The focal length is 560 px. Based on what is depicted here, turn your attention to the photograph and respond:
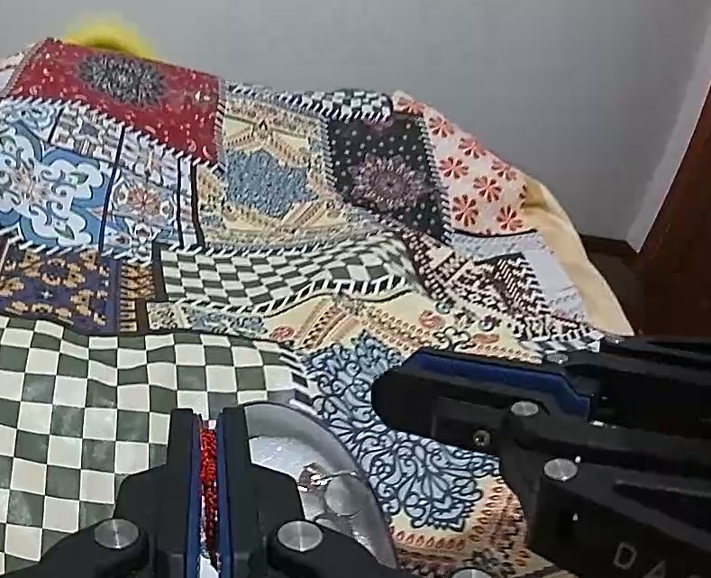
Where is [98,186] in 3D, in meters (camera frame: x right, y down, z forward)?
(-0.221, -0.092, 0.440)

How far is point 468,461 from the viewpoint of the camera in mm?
271

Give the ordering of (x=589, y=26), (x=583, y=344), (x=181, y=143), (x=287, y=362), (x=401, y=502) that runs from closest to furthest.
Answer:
(x=401, y=502) → (x=287, y=362) → (x=583, y=344) → (x=181, y=143) → (x=589, y=26)

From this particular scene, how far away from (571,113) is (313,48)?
3.075ft

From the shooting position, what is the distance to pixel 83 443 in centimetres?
21.1

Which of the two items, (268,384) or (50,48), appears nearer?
(268,384)

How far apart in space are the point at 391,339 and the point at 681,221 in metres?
2.021

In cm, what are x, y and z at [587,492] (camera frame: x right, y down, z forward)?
(4.5, 3.6, 9.2)

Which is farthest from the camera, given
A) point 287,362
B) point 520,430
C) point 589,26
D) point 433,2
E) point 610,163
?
point 610,163

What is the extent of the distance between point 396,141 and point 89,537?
2.318 ft

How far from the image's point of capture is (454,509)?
9.64 inches

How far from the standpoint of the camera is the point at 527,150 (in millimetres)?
1777

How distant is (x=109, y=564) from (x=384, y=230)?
455 millimetres

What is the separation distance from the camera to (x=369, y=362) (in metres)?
0.313

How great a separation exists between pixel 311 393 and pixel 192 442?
6.94 inches

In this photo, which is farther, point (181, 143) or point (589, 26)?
point (589, 26)

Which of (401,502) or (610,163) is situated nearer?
(401,502)

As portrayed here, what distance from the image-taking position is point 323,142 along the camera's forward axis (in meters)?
0.699

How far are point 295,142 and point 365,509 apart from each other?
54.6 cm

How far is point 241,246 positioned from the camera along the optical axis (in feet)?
1.517

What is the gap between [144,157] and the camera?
498mm

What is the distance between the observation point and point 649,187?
81.76 inches

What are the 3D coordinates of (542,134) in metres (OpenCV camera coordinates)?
(0.651, -0.503, 1.754)
